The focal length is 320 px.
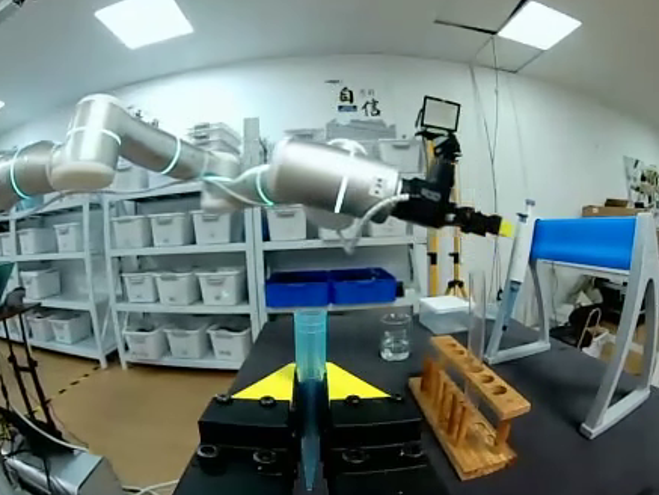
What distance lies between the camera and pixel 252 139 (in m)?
1.993

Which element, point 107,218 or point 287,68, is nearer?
point 107,218

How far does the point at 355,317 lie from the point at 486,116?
260.7 centimetres

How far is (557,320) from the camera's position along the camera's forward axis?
233.0 centimetres

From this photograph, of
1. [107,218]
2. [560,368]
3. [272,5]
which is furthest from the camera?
[107,218]

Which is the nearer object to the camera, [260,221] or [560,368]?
[560,368]

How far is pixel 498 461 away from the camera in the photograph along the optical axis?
0.806 feet

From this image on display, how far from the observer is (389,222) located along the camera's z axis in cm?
206.0

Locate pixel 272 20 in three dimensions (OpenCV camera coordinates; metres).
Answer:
(-0.406, -1.714, 1.926)

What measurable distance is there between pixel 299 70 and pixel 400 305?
6.983 feet

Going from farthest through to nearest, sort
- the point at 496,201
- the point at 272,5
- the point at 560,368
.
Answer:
the point at 496,201 > the point at 272,5 > the point at 560,368

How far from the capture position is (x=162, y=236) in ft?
6.725

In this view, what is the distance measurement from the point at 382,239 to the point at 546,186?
2.025 m

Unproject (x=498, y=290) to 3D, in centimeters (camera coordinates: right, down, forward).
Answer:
(152.4, 38.0, 256.2)

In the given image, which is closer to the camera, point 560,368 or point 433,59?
point 560,368

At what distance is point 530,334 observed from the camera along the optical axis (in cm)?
63.1

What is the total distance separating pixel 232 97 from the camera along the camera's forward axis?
8.146 feet

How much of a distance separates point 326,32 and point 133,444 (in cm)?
308.8

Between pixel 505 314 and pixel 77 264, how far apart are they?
11.220 feet

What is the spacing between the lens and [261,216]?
212.4cm

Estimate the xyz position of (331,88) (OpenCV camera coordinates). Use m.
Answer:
(0.026, -1.377, 2.517)

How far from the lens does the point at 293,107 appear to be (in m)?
2.511

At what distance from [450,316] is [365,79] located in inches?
96.24
